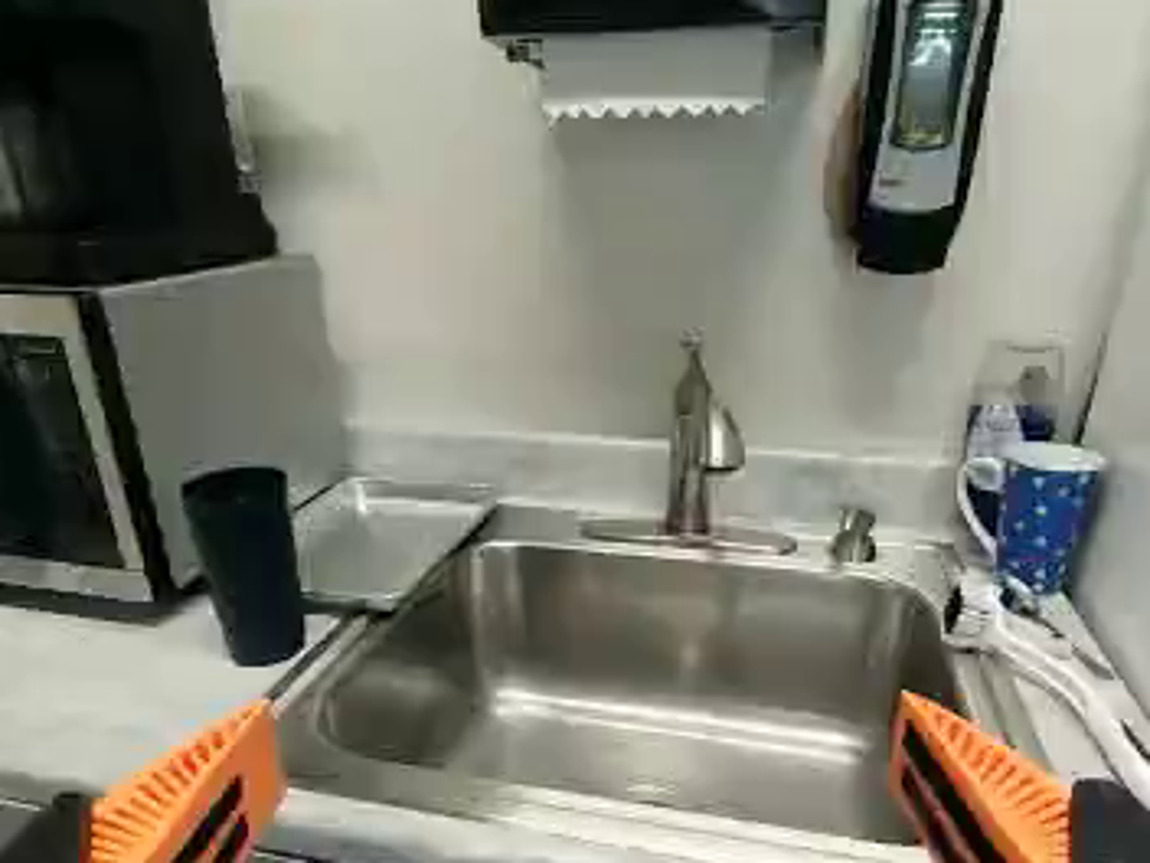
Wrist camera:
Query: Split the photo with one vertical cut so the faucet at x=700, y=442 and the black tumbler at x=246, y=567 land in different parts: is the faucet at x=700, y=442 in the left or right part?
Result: right
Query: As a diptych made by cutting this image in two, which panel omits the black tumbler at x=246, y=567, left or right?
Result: right
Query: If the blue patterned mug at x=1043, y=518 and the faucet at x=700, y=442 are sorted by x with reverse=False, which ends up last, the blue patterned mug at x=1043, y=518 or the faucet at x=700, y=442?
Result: the blue patterned mug
